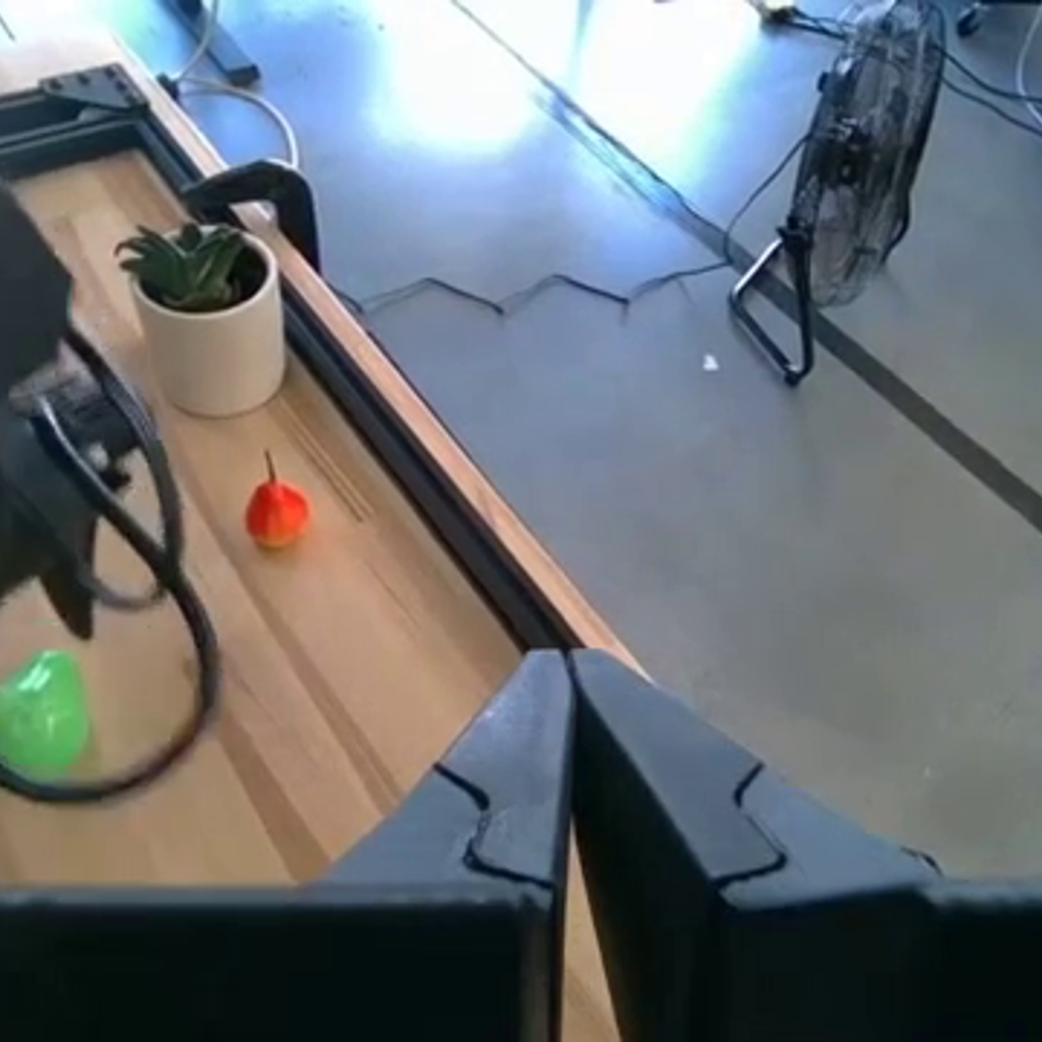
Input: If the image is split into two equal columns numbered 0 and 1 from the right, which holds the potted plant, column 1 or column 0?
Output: Column 1.
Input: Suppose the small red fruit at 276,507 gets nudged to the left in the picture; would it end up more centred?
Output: No.
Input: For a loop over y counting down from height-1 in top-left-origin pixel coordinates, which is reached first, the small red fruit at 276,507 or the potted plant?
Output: The small red fruit.
